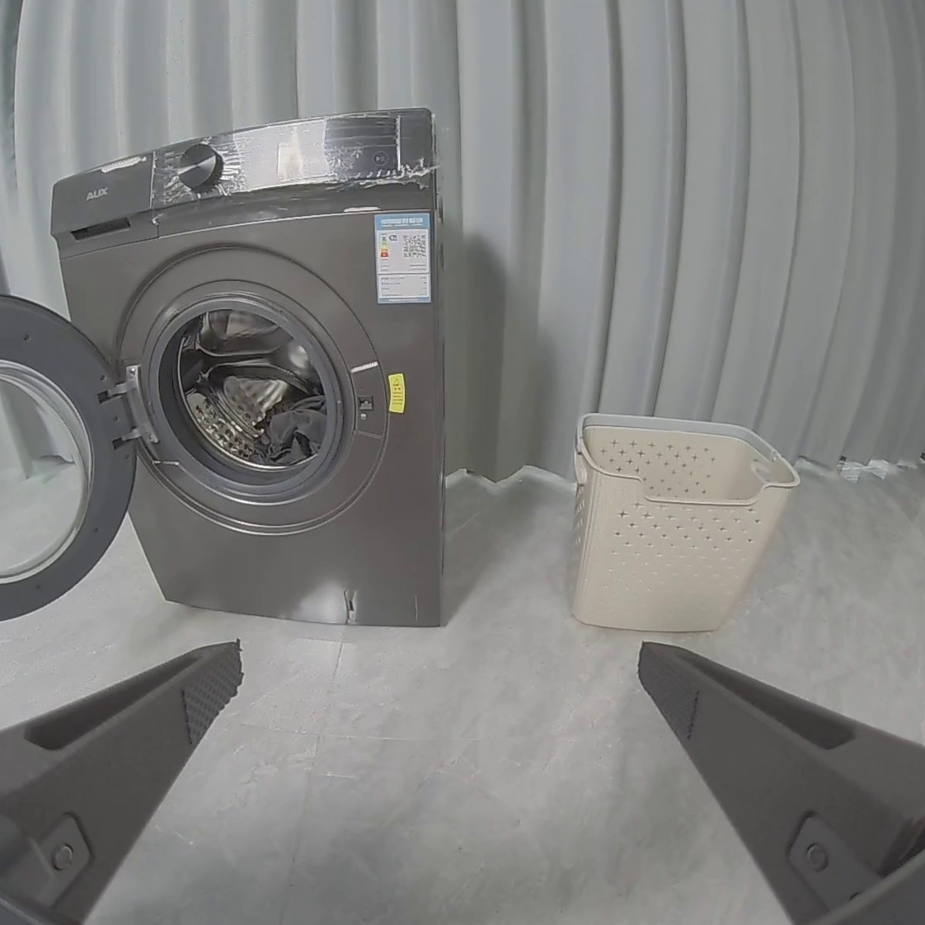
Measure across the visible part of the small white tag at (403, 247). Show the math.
Real span ≈ 11.1 cm
Opposite edges: (402, 214), (405, 302)
Apparent span = √((405 − 402)² + (302 − 214)²) = 88 px
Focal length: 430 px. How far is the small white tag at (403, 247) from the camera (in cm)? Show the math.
Depth = focal length × real span ÷ apparent span = 430 × 11.1 ÷ 88 = 54.2 cm
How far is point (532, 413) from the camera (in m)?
1.275
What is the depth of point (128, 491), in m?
0.606
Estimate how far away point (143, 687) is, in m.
0.066
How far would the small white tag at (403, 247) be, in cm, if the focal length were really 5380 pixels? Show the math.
Depth = focal length × real span ÷ apparent span = 5380 × 11.1 ÷ 88 = 678.6 cm
